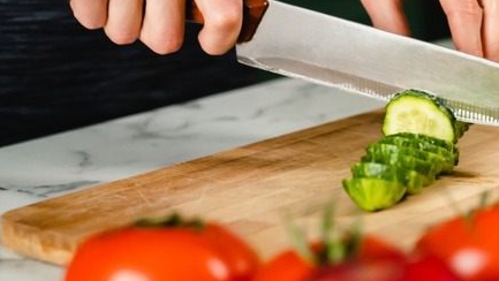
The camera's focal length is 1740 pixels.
estimated width of the cucumber at pixel (406, 151) = 1.4 in
measured distance the chef's knife at pixel (395, 66) to the cucumber at pixel (406, 151) = 3.9 in
the red tomato at pixel (155, 270) depth from viewpoint = 25.6 in
